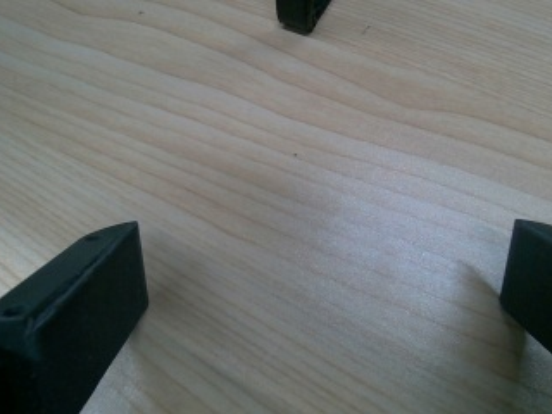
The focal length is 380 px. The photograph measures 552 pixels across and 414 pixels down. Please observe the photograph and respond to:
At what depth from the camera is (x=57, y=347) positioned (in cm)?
6.2

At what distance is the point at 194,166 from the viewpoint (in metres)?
0.145

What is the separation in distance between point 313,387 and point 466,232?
73mm

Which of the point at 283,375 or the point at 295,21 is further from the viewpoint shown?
the point at 295,21

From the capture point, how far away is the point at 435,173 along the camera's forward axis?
0.453 feet

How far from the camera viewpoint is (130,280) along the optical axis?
0.085 meters

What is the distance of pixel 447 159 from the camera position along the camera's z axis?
0.461 ft

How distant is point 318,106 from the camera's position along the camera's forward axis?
156mm

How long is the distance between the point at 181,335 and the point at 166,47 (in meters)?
0.128

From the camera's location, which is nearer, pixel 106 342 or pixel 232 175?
pixel 106 342

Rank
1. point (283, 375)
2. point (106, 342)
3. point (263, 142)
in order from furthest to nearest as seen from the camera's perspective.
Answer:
point (263, 142)
point (283, 375)
point (106, 342)

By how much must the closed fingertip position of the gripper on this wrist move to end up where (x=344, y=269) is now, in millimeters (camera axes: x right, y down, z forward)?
(10, 14, 12)

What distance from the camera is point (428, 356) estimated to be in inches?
4.36

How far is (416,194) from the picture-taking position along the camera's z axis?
135 mm

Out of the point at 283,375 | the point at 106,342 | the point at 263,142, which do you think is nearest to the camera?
the point at 106,342

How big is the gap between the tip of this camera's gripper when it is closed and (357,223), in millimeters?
25

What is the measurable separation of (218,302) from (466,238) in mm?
86

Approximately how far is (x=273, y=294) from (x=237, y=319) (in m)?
0.014

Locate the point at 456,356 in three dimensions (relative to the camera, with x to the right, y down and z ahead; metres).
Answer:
(0.054, 0.045, 0.110)

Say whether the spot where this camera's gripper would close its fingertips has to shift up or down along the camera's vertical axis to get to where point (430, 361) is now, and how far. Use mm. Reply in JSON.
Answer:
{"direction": "down", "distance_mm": 39}

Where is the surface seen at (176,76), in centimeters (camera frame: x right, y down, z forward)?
(-4.3, -5.7, 16.5)

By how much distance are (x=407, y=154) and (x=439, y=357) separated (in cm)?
7.3

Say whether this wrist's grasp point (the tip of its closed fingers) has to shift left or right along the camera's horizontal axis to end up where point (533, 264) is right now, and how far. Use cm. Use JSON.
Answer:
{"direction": "right", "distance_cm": 4.4}

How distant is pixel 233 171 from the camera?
0.468 feet

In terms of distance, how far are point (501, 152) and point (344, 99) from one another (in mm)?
65

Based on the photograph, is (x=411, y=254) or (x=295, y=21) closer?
(x=411, y=254)

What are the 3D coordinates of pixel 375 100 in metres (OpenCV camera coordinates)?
(0.042, -0.044, 0.156)
